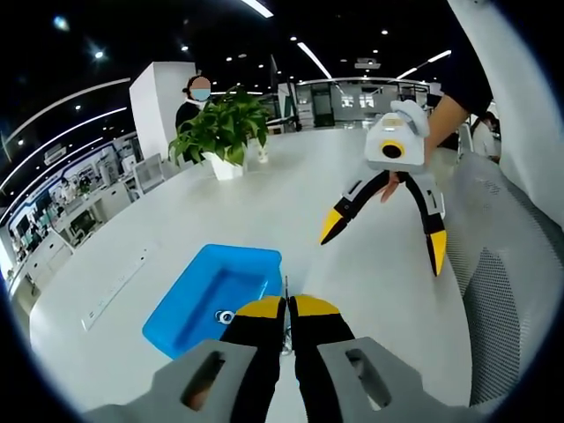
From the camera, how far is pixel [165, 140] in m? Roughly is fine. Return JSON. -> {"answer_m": 2.4}
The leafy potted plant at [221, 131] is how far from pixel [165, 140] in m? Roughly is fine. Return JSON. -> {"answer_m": 2.7}
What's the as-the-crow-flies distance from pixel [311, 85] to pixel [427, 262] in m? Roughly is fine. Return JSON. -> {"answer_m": 6.4}
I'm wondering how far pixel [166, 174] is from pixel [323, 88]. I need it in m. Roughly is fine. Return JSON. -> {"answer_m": 5.3}
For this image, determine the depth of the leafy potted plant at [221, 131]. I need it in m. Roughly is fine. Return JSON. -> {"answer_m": 0.5}
